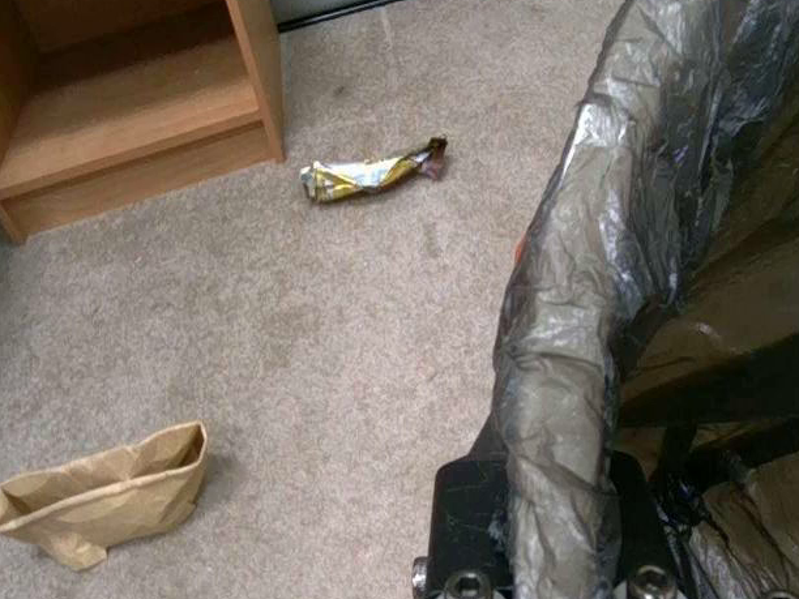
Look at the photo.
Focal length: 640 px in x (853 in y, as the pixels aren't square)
Prompt: What is the depth value of the wooden nightstand? Reply in plain English.
Response: It's about 1047 millimetres away.

Prompt: how long is the crumpled brown paper bag
Reply in plain English.
Response: Roughly 204 millimetres.

Prompt: Checking: how far is the crumpled brown paper bag from my camera right now? Reply in plain English.
Response: Somewhere near 636 millimetres.

Prompt: Measure the straight-line distance from the twisted yellow wrapper to the crumpled brown paper bag. Reply in plain English.
Response: Around 474 millimetres.

Prompt: how far away is the twisted yellow wrapper from the camera in this shot
Reply in plain English.
Response: Roughly 916 millimetres from the viewpoint.

